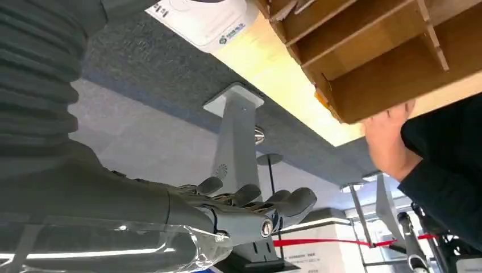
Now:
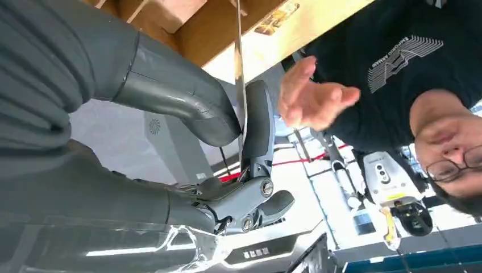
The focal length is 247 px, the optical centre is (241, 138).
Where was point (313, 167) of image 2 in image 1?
[372, 254]
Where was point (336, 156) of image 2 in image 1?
[415, 250]
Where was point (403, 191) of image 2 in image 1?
out of view
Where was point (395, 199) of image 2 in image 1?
out of view
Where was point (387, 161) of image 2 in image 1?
out of view
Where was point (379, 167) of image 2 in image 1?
out of view
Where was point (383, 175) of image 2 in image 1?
out of view
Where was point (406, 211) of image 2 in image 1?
out of view
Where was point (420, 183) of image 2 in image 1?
out of view
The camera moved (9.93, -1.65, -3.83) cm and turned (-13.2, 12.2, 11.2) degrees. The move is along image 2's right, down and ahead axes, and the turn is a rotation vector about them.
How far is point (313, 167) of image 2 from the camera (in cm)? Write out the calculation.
Same point in image 1: (372, 254)
Lens distortion: small
Without the rotation = (372, 254) rotated by (13.2, -12.2, -11.2) degrees = (317, 165)
Parallax in x = 317 - 313 = 4 px, too small to triangulate
Depth ~ 630.8 cm
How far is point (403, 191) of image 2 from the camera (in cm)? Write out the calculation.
Same point in image 1: out of view, so can't triangulate
Depth ~ 160.8 cm
